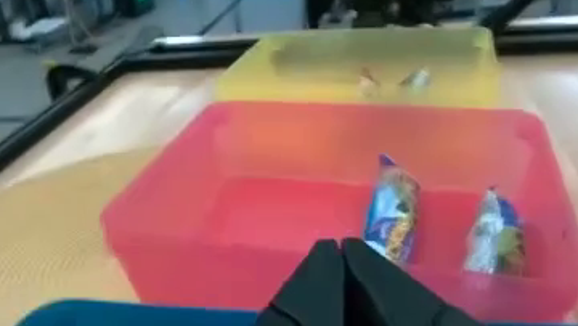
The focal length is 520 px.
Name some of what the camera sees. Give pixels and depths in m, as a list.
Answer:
- red tray [390,207]: 0.361 m

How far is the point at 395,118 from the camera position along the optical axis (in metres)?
0.408

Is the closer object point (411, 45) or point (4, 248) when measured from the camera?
point (4, 248)

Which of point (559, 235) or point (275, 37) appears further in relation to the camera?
point (275, 37)

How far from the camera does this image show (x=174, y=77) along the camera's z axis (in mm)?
764

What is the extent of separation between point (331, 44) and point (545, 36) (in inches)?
11.58

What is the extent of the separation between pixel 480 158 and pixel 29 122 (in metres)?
0.522

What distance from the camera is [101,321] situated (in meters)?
0.245

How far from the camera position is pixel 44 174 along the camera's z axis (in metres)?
0.538

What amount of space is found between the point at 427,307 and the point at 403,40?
58.1 cm

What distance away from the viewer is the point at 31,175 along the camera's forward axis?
0.539 m

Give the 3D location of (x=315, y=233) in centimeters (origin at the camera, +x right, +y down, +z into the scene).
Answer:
(2.0, 5.3, 39.2)

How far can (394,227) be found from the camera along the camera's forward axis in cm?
34.1

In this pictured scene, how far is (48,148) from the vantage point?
0.597 m

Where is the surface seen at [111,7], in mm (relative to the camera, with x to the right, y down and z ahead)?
(-1570, -1379, 4587)

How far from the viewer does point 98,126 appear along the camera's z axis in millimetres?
638

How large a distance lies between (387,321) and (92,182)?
0.487m

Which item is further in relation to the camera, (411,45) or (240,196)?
(411,45)
